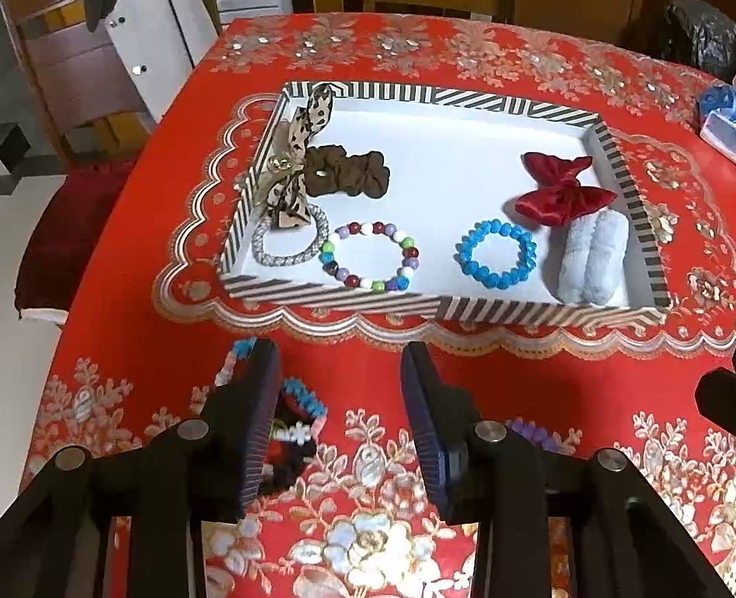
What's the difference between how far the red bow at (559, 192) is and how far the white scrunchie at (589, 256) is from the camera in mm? Roughly 42 mm farther from the camera.
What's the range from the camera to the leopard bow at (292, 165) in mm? I'd say 329 mm.
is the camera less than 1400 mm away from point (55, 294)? Yes
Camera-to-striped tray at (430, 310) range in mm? Approximately 269 mm.
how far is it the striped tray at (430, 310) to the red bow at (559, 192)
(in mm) 159 mm
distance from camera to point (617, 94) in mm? Depth: 447 mm.
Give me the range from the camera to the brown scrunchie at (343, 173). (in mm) Close to 329 mm.
